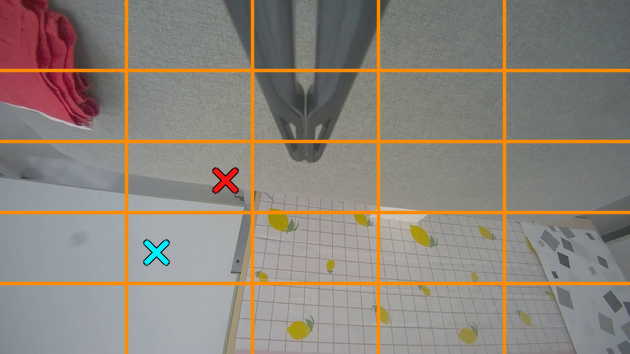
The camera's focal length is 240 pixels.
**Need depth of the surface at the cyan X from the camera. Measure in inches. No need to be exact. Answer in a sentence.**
The camera is 38 inches from the surface at the cyan X.

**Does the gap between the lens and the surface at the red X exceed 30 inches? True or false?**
False

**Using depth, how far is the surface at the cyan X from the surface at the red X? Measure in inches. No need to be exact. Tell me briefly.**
Approximately 30 inches.

